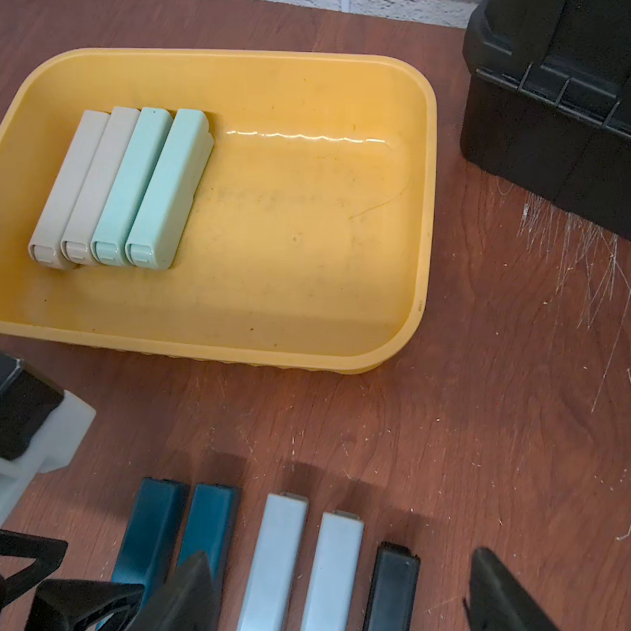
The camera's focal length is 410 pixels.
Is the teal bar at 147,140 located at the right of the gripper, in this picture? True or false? False.
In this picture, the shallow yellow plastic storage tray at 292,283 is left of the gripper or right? left
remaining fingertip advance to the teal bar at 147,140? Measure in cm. About 33.2 centimeters, forward only.
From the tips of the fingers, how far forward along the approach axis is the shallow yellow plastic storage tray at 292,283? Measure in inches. I'd say 10.6 inches.
